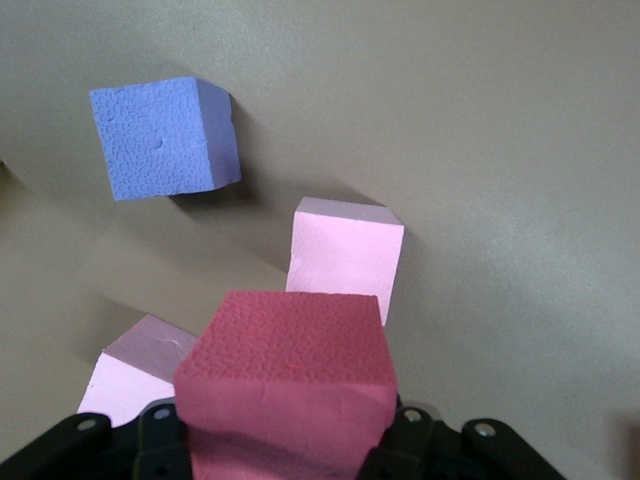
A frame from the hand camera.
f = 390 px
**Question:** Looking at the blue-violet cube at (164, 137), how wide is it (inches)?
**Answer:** 3.1 in.

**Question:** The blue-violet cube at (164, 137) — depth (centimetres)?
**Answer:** 20.5 cm.

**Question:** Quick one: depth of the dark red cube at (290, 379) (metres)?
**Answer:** 0.100 m.

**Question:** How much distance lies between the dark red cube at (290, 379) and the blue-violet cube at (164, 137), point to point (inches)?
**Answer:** 6.3 in.

